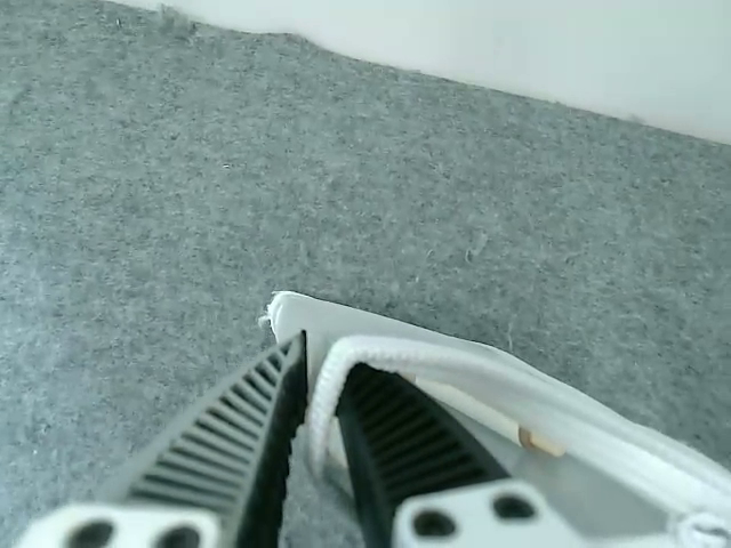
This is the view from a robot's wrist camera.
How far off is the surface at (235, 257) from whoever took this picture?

309 millimetres.

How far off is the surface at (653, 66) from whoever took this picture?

351 millimetres.

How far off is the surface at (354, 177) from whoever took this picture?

341 millimetres.

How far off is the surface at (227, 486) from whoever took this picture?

82 millimetres.

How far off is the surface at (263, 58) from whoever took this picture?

379 millimetres.

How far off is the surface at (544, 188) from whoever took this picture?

352 millimetres.

